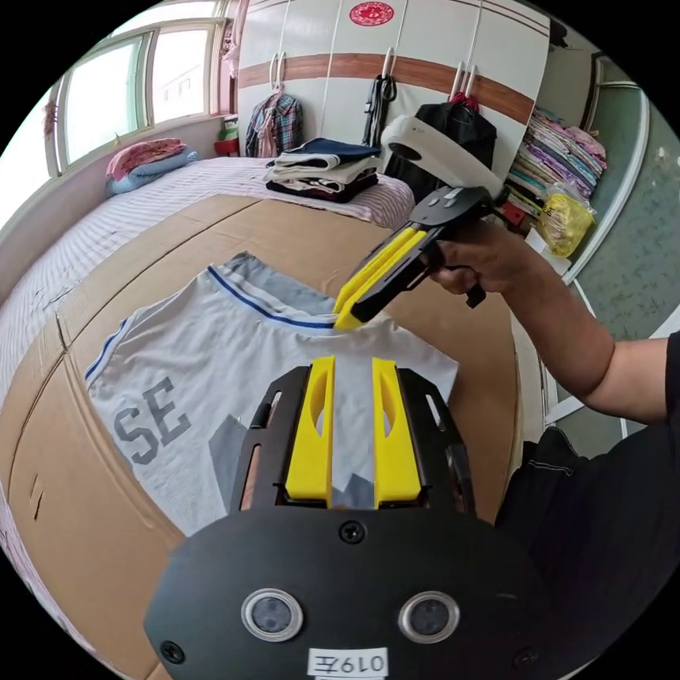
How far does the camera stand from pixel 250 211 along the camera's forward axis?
73.1 cm

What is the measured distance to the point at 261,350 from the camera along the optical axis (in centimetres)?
35.3

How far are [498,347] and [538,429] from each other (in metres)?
1.468

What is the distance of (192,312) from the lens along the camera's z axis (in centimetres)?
38.4

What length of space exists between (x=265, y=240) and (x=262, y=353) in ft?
1.313

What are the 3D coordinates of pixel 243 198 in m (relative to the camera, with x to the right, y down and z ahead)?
(-0.424, -0.630, 0.830)

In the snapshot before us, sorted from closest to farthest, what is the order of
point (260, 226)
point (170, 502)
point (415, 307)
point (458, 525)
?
1. point (458, 525)
2. point (170, 502)
3. point (415, 307)
4. point (260, 226)

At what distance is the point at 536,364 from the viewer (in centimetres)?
154.3

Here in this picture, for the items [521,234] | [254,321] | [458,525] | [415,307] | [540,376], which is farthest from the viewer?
[521,234]

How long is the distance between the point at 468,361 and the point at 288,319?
36.0cm

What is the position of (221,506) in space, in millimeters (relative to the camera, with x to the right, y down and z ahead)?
(-157, 211, 215)

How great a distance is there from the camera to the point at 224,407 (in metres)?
0.296

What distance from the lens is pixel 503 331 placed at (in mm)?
486

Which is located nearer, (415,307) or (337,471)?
(337,471)

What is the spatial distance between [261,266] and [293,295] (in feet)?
0.441

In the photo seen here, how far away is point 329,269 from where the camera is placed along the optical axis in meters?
0.523

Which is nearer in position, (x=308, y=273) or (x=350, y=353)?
(x=350, y=353)

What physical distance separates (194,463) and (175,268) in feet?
1.694

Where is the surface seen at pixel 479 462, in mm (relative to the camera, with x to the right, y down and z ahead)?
(227, 195, 285)

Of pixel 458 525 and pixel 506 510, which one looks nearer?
pixel 458 525

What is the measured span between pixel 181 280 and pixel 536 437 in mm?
2113

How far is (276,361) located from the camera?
1.134 feet

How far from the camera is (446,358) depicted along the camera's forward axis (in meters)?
0.364
